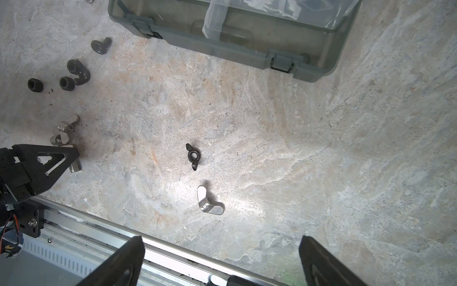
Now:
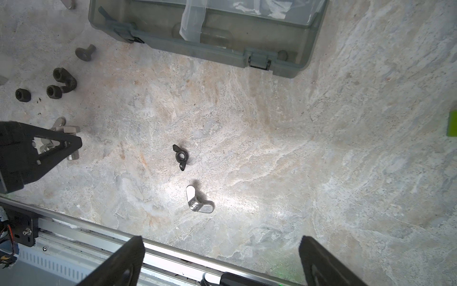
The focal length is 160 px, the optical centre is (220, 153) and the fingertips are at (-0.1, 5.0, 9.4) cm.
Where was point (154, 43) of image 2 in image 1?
[173, 39]
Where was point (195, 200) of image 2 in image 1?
[206, 201]
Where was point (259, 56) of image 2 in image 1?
[283, 59]
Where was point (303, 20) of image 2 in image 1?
[328, 23]
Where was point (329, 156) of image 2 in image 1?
[346, 164]
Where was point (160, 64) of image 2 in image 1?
[177, 61]
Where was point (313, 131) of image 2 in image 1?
[332, 137]
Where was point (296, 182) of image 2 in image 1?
[310, 188]
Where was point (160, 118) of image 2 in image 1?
[173, 116]
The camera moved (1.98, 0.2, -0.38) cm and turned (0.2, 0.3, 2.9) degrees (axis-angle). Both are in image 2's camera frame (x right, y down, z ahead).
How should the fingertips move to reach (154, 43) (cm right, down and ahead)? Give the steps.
Match in image 1: (173, 39)
Lens distortion: small
With the camera's turn undone = (173, 39) rotated by (-0.2, -0.3, -2.9) degrees = (167, 42)
Shift in x = 167 - 154 = 13 px
Pixels from centre = 167 - 220 = -53 px
Depth = (focal length × move right - pixels from centre × move ahead) / shift = (160 × 1.98 - (-53) × (-0.38)) / 13 = (316.8 - 20.14) / 13 = 296.66 / 13 = 22.8 cm
Right of the camera ≈ -9.4 cm
Down from the camera ≈ -14.7 cm
From the fingertips = (right, down, depth) - fingertips = (-9.4, -14.7, 22.8) - (-0.1, 5.0, 9.4) = (-9.3, -19.7, 13.4) cm
Would the fingertips close on that exact spot? no
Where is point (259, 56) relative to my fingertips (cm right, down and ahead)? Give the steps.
Match in image 1: (283, 59)
Lens distortion: small
With the camera's turn undone = (283, 59) rotated by (-0.2, -0.3, -2.9) degrees = (277, 57)
Shift in x = 277 - 259 = 18 px
Pixels from centre = 277 - 220 = 57 px
Depth = (focal length × move right - pixels from centre × move ahead) / shift = (160 × 1.98 - 57 × (-0.38)) / 18 = (316.8 - (-21.66)) / 18 = 338.46 / 18 = 18.8 cm
Right of the camera ≈ 4.6 cm
Down from the camera ≈ -10.7 cm
From the fingertips = (right, down, depth) - fingertips = (4.6, -10.7, 18.8) - (-0.1, 5.0, 9.4) = (4.7, -15.7, 9.4) cm
Would the fingertips close on that exact spot? no
